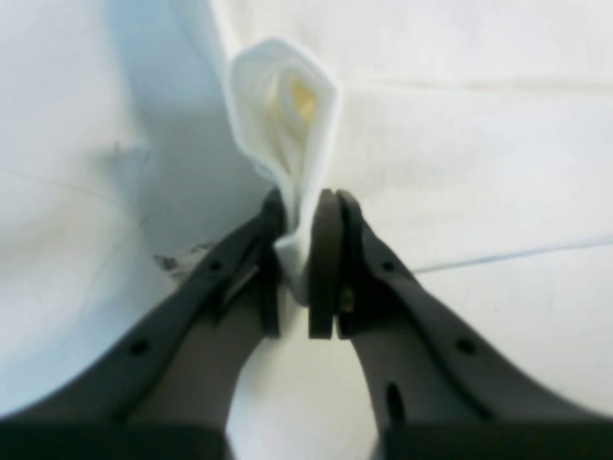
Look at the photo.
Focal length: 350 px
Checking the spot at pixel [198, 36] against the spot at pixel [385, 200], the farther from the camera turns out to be the spot at pixel [385, 200].
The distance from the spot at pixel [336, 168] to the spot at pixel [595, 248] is 5.1 inches.
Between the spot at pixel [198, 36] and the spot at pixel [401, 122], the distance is 3.3 inches.
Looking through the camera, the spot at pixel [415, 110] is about 5.8 inches away.
